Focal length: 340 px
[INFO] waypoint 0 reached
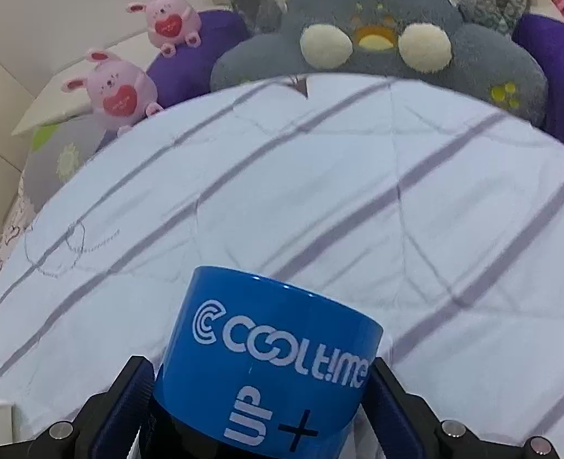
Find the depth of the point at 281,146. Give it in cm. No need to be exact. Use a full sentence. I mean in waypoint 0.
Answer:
The depth of the point at 281,146 is 20 cm.
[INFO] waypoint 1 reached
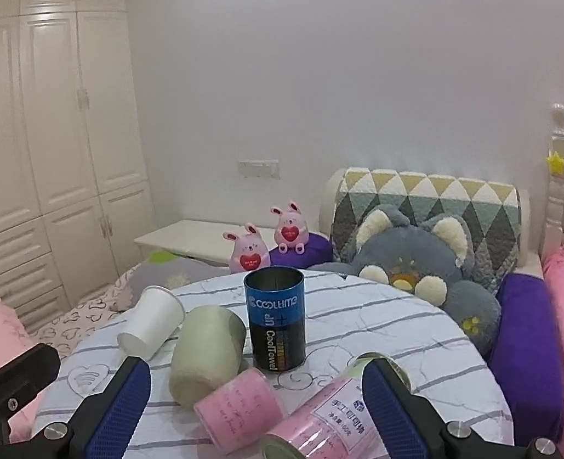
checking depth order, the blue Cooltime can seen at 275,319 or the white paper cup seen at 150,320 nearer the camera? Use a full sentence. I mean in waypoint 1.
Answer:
Between the blue Cooltime can seen at 275,319 and the white paper cup seen at 150,320, the lens is nearest to the blue Cooltime can.
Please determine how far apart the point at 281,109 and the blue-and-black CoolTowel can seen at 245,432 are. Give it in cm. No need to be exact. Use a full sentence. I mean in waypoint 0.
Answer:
The distance separating the point at 281,109 and the blue-and-black CoolTowel can seen at 245,432 is roughly 19 cm.
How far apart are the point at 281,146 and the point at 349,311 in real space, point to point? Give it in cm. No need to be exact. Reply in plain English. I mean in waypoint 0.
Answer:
Straight-line distance, the point at 281,146 to the point at 349,311: 13 cm.
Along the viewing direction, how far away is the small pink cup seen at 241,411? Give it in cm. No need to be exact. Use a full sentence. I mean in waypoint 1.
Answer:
As far as I can tell, the small pink cup seen at 241,411 is 25 cm from the camera.
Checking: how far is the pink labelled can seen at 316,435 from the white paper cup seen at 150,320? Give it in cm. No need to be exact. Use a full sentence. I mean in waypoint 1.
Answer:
Going straight from the pink labelled can seen at 316,435 to the white paper cup seen at 150,320 covers 28 cm.
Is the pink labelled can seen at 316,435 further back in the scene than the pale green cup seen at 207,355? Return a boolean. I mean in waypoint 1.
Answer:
False
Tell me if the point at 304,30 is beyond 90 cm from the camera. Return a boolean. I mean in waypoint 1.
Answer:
True
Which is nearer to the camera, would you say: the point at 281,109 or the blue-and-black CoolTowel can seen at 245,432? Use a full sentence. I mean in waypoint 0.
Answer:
Checking the point at 281,109 against the blue-and-black CoolTowel can seen at 245,432, the one with less depth is the blue-and-black CoolTowel can seen at 245,432.
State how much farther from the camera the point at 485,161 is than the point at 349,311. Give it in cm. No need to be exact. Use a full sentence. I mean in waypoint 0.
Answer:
Taking the point at 349,311 as the reference, the point at 485,161 is farther away by 7 cm.
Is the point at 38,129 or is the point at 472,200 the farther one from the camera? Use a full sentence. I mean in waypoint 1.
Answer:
Ranking the point at 38,129 and the point at 472,200 by depth, the farther comes out as the point at 38,129.
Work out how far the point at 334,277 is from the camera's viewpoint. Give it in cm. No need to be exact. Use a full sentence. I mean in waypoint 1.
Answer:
Looking through the camera, the point at 334,277 is about 59 cm away.
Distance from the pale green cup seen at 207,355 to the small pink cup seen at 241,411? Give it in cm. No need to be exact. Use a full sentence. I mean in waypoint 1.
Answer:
A string stretched from the small pink cup seen at 241,411 to the pale green cup seen at 207,355 would measure 8 cm.
